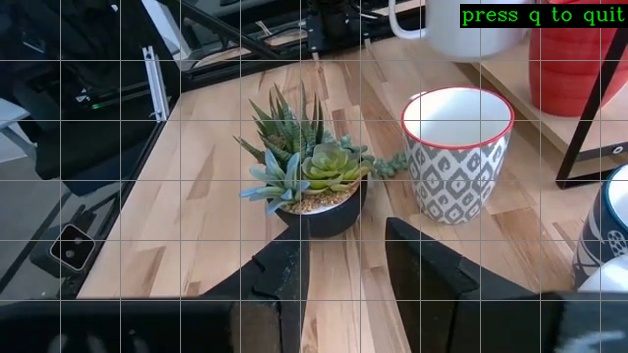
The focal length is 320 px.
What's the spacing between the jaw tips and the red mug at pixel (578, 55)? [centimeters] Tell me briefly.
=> Close to 27.6 cm.
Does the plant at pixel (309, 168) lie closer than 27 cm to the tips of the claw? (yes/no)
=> yes
